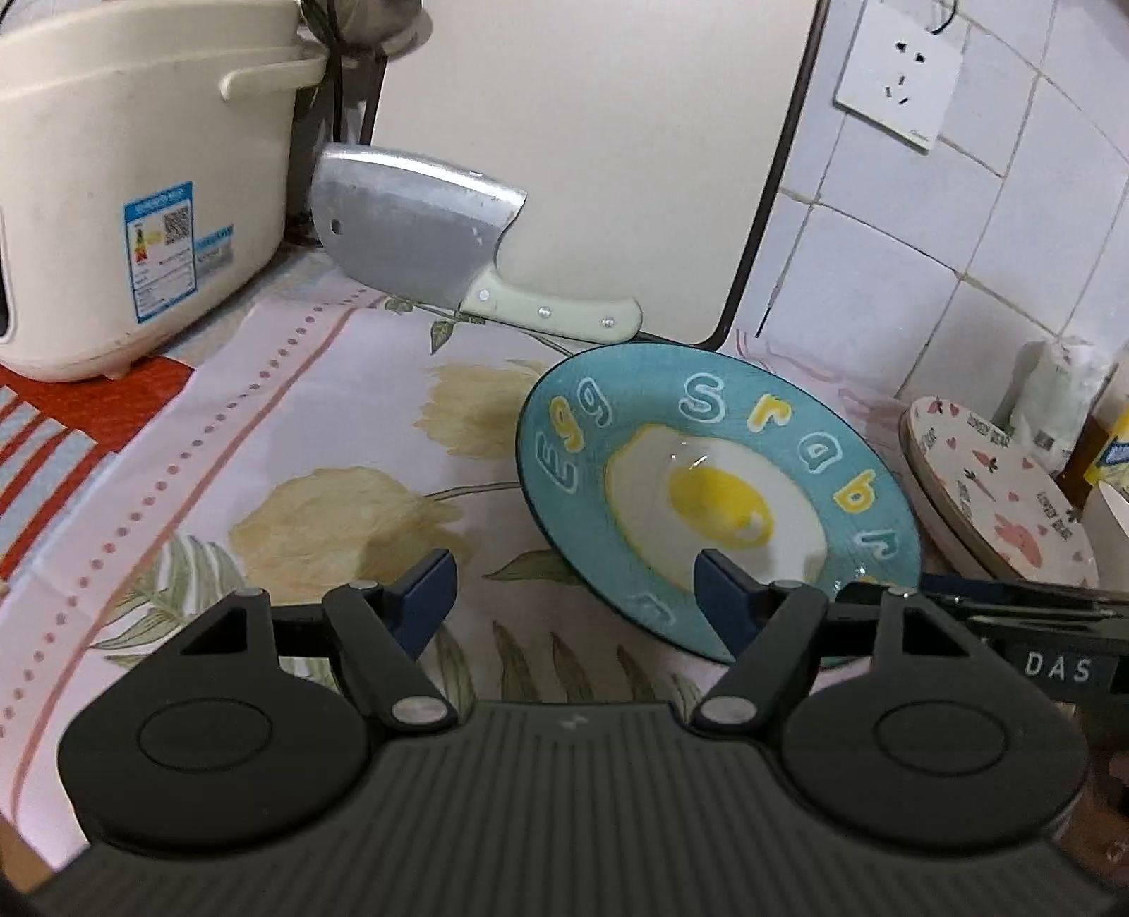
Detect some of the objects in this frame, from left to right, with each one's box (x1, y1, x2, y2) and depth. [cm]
- cleaver knife: [310, 144, 642, 344], 31.9 cm
- white cutting board: [373, 0, 819, 344], 28.8 cm
- white wall socket: [835, 0, 962, 151], 24.9 cm

